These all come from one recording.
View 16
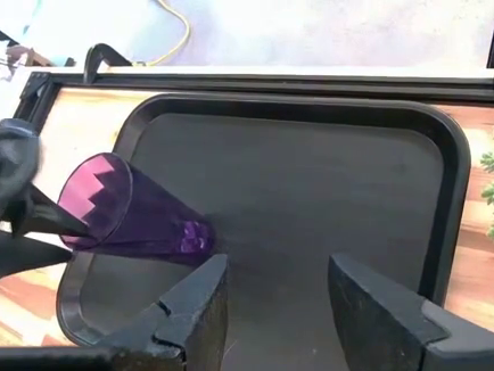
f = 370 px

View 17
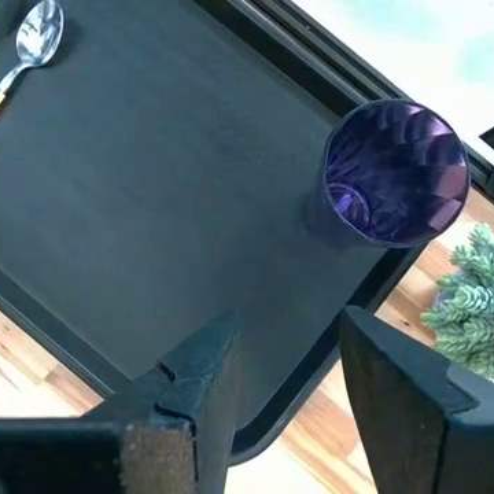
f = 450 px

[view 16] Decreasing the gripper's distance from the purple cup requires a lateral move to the left.
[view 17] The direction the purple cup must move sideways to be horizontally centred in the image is left.
